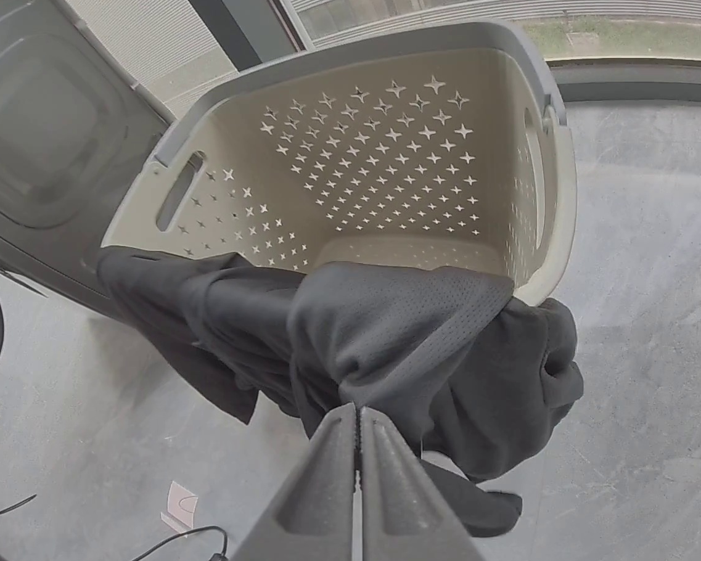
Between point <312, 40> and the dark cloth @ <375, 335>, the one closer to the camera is the dark cloth @ <375, 335>.
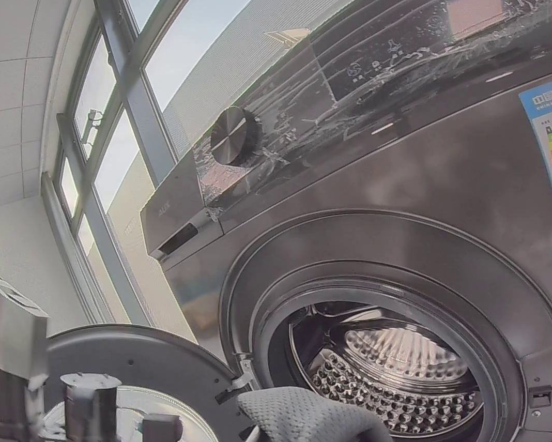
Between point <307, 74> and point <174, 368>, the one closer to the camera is point <307, 74>.
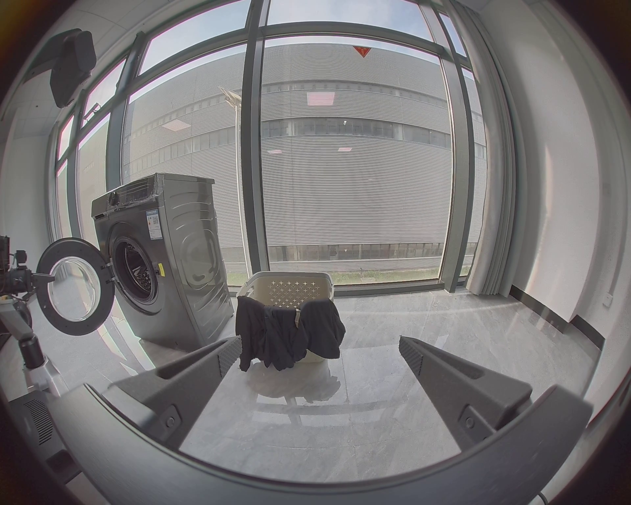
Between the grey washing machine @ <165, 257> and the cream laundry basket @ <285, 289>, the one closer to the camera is the grey washing machine.
